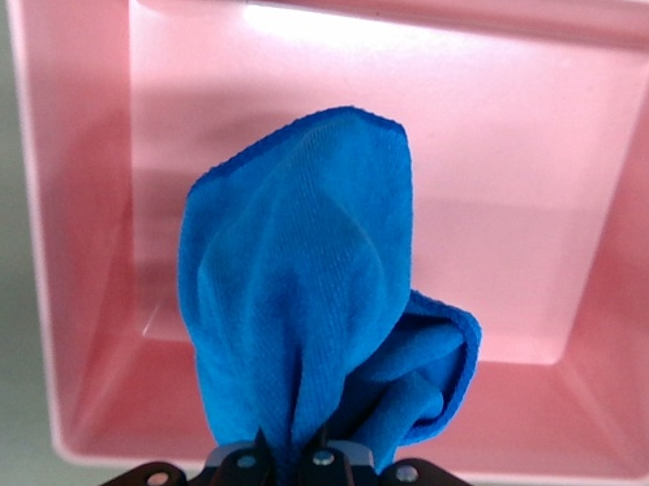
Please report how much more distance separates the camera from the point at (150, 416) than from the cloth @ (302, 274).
It's 145 millimetres farther away.
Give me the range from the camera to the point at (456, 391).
187 millimetres.
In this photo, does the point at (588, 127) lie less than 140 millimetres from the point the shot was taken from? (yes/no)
no
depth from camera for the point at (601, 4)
The camera is 200 millimetres from the point at (601, 4).
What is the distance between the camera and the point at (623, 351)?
About 298 millimetres.
